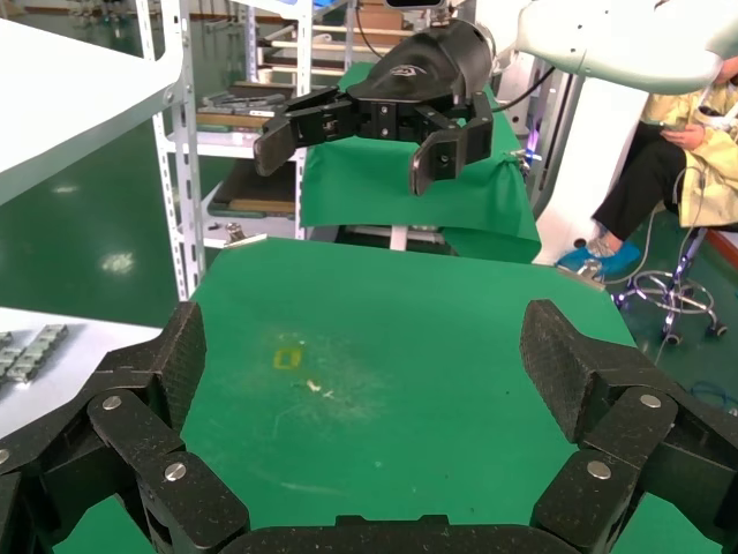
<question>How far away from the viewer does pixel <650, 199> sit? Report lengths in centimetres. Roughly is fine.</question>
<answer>187 cm.</answer>
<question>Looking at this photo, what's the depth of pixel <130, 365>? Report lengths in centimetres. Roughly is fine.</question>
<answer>12 cm.</answer>
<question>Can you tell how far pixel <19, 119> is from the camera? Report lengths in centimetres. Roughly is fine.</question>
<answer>40 cm.</answer>
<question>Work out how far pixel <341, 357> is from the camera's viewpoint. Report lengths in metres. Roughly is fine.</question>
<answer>0.60 m.</answer>
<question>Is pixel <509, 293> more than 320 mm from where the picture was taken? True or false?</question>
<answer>True.</answer>
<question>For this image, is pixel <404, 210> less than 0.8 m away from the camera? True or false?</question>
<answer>False.</answer>
